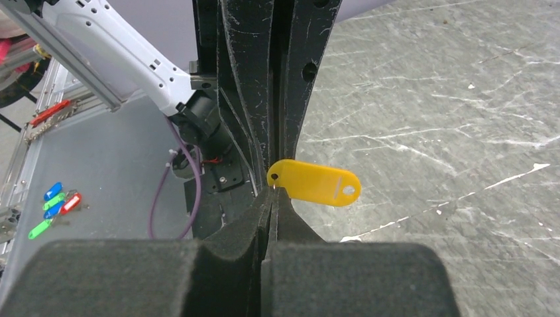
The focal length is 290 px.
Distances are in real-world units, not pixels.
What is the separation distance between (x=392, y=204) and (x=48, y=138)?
2.738 feet

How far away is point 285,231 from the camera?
0.086 m

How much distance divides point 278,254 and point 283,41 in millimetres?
116

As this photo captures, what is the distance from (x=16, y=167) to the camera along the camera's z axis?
0.711 meters

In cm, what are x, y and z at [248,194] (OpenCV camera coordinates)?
(-5.6, 6.3, 50.5)

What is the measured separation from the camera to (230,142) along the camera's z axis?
0.551 meters

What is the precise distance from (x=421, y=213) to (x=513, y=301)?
14.1 centimetres

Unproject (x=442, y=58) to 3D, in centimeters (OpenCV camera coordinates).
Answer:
(32.5, -20.1, 56.4)

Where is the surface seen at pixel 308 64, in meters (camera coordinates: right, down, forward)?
(0.014, -0.045, 0.137)

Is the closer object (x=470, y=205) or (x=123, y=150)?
(x=470, y=205)

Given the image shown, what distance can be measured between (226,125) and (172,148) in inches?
18.19

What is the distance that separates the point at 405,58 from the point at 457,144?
0.226 metres

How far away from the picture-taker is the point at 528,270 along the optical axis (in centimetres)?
34.9

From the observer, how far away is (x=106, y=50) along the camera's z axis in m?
0.387

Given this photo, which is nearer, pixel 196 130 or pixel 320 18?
pixel 320 18

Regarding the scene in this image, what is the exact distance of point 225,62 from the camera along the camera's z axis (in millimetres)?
152

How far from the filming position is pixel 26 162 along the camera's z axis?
2.339 ft

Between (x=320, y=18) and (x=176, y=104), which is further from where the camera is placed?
(x=176, y=104)

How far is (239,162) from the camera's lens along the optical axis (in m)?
0.539

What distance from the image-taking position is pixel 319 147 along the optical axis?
0.524 meters

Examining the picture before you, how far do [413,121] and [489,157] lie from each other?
0.421 feet

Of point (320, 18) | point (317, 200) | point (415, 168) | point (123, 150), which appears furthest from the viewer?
point (123, 150)

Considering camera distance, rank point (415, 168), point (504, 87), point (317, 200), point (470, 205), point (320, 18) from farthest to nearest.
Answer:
point (504, 87)
point (415, 168)
point (470, 205)
point (317, 200)
point (320, 18)
